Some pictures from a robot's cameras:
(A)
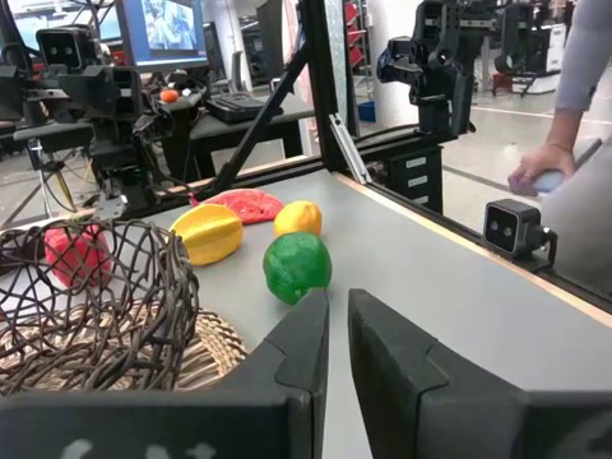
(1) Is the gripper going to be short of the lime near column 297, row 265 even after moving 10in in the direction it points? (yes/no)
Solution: no
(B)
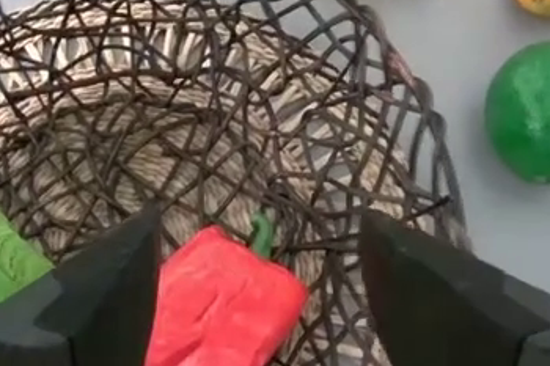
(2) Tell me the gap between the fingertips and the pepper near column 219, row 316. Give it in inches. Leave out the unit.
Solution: 4.9
